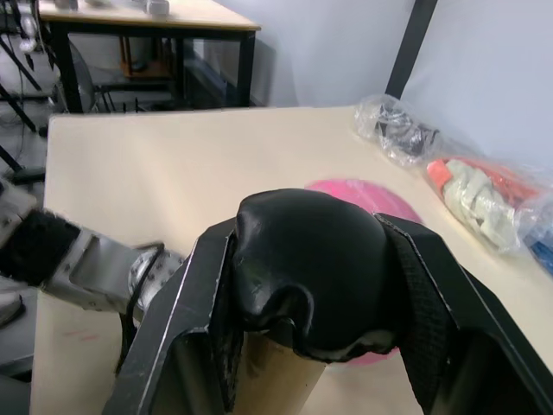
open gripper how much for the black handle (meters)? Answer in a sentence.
I'd estimate 0.037 meters.
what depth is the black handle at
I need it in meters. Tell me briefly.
Maybe 0.066 meters.
